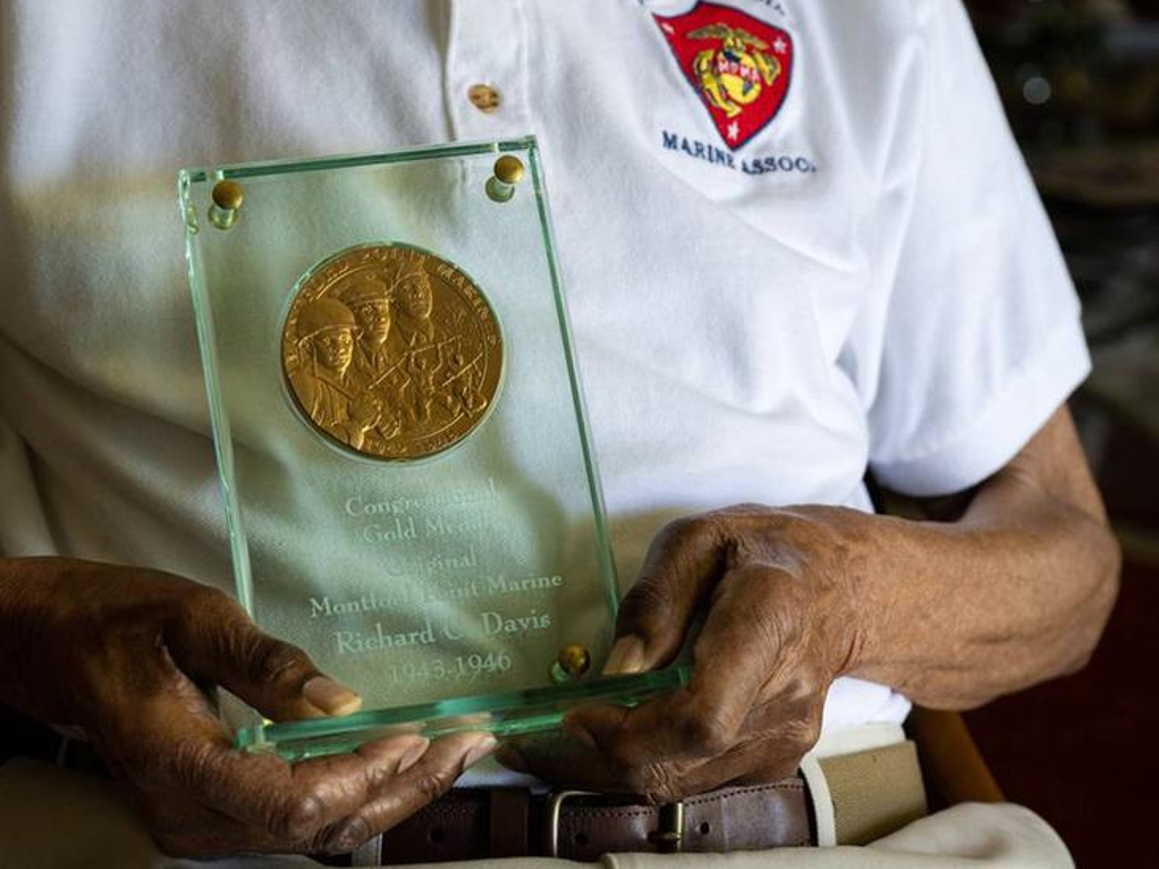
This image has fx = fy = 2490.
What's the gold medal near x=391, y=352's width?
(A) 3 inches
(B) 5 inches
(A) 3 inches

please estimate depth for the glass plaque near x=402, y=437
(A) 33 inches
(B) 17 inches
(A) 33 inches

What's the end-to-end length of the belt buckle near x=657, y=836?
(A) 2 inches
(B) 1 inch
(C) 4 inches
(A) 2 inches

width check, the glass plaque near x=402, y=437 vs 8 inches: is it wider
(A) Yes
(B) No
(B) No

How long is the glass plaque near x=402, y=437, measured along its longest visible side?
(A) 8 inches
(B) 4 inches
(A) 8 inches

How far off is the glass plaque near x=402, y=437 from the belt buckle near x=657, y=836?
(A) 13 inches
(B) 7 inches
(B) 7 inches

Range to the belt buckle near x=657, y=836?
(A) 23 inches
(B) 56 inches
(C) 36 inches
(C) 36 inches

